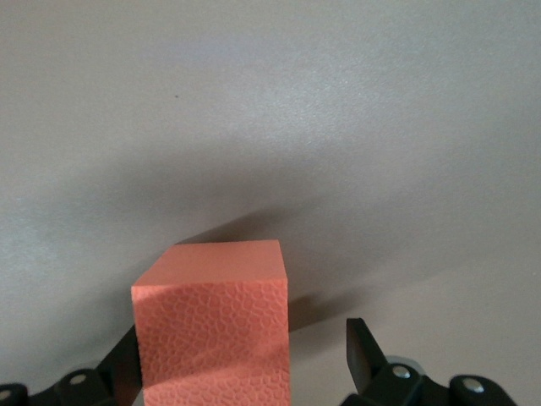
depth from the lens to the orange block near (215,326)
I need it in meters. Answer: The depth is 0.125 m.
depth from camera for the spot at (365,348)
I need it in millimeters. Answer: The spot at (365,348) sits about 120 mm away.
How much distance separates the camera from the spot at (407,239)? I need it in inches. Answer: Looks like 7.3 in.
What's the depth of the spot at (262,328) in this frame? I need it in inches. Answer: Its depth is about 4.9 in.
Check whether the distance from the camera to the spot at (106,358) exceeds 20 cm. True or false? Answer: false
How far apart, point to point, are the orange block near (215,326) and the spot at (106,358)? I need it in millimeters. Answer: Somewhere around 40 mm.
